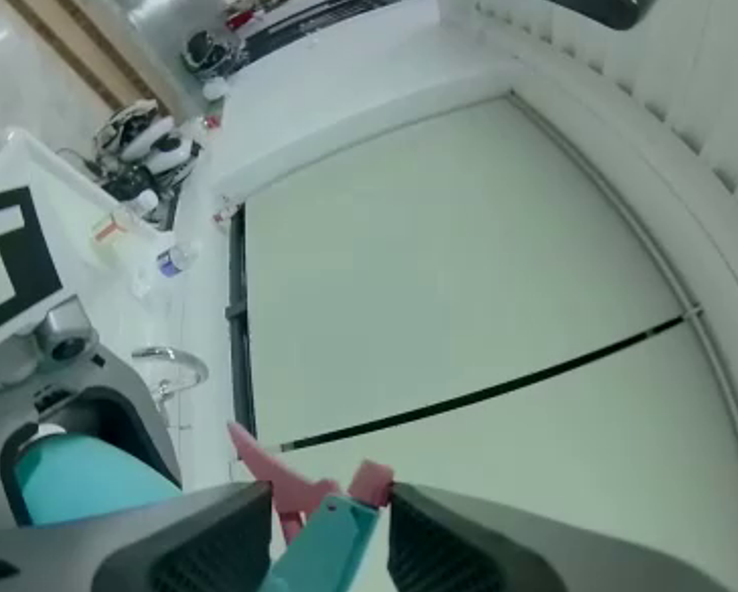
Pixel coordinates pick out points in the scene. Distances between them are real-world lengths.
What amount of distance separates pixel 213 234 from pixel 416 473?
2015 mm

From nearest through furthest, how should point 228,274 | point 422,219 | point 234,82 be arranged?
point 422,219 < point 228,274 < point 234,82

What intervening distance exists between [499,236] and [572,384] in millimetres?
749

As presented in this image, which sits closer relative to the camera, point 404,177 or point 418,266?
point 418,266

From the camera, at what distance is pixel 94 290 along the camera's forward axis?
56.9cm

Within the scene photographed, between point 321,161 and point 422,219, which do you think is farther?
point 321,161

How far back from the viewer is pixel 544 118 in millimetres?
1759

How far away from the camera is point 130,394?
153 mm

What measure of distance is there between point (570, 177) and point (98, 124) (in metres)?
3.109

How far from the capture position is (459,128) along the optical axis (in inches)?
75.75

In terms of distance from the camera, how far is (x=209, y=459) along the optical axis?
3.860ft

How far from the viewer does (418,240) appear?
62.06 inches

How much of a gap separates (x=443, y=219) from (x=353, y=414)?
1070 mm

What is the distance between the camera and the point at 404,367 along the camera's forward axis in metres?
1.274

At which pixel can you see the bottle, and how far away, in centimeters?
[88,477], 9.2 centimeters

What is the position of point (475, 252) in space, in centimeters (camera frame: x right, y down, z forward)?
(50.7, -21.1, 145.4)

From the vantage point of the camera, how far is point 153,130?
5.717 feet

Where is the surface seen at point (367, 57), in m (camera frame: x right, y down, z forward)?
(0.045, -2.100, 2.404)
